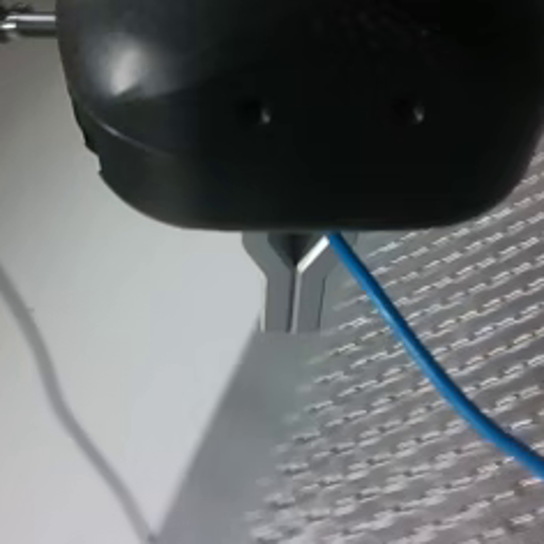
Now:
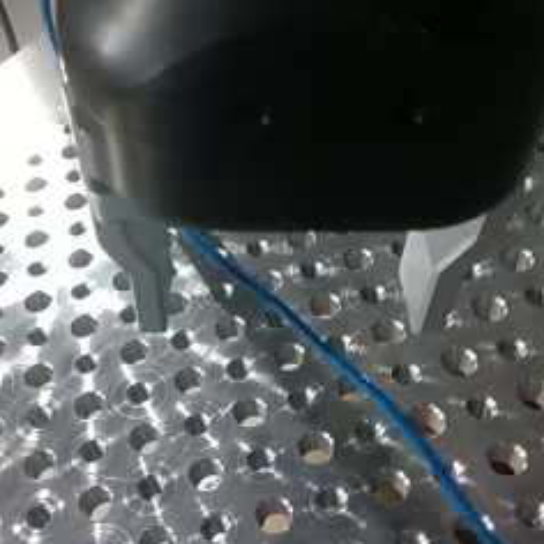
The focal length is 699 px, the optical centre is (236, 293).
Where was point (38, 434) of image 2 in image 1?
out of view
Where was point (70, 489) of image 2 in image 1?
out of view
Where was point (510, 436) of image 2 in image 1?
out of view
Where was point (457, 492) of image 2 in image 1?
out of view
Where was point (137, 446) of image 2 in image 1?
out of view
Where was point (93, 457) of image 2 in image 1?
out of view
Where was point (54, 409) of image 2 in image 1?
out of view
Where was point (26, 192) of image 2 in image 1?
out of view
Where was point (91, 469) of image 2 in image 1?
out of view
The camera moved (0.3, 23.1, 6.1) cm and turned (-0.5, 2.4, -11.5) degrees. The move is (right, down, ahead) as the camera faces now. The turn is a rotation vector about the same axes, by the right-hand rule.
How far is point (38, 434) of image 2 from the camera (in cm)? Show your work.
In image 1: out of view, so can't triangulate
Estimated depth ≈ 19.1 cm
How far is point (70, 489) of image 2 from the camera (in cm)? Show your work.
In image 1: out of view, so can't triangulate
Estimated depth ≈ 17.9 cm
